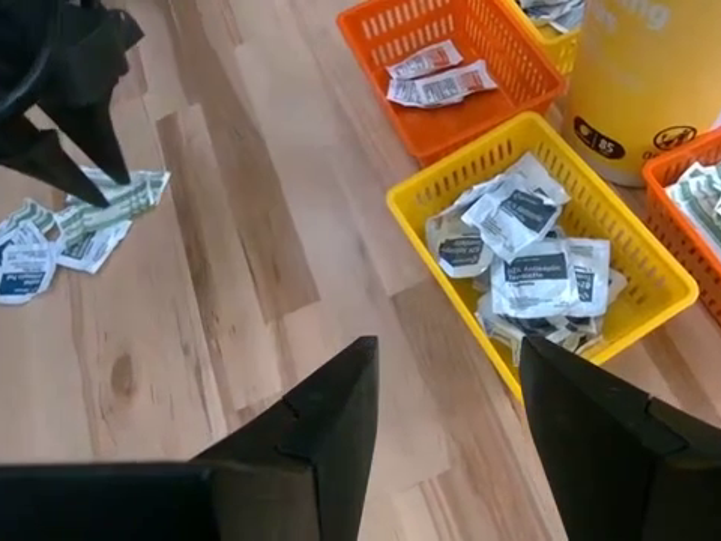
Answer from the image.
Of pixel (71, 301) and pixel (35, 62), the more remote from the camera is pixel (71, 301).
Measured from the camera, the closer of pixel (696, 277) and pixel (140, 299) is pixel (696, 277).
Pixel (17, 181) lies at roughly 466 mm from the camera.
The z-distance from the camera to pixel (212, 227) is 397 mm.
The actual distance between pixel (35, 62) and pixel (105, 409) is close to 225 mm.
